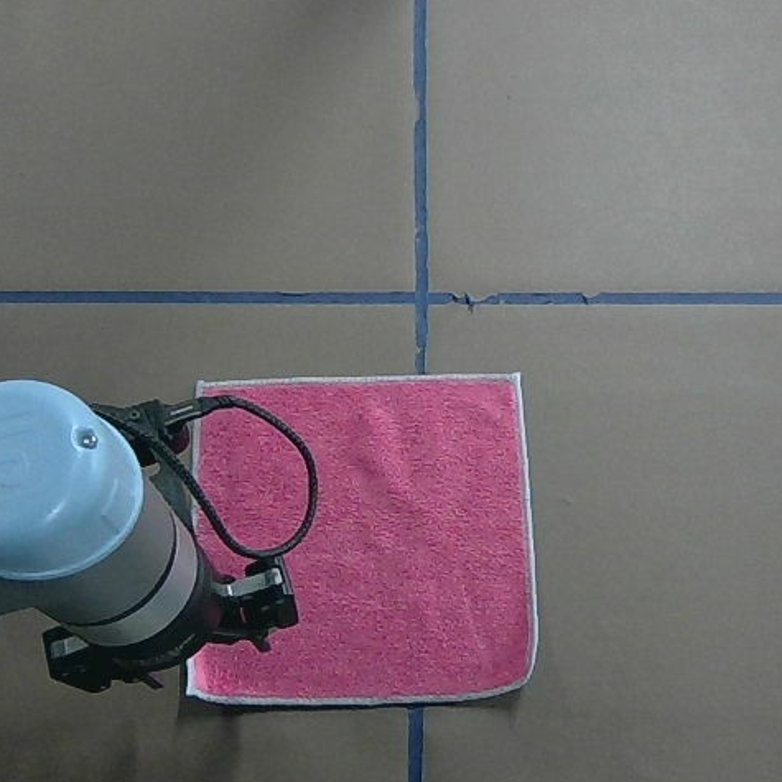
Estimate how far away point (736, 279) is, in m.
0.903
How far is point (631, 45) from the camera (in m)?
0.986
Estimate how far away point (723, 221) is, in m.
0.929
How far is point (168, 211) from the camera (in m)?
0.927
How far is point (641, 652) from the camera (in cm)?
80.1
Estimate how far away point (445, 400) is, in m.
0.863
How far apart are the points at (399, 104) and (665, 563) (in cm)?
44.1
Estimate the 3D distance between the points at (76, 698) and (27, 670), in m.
0.040
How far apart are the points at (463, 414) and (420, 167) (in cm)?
22.1
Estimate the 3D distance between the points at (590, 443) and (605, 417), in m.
0.024
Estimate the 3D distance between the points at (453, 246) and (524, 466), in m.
0.193
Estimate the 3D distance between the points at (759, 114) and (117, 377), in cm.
56.8
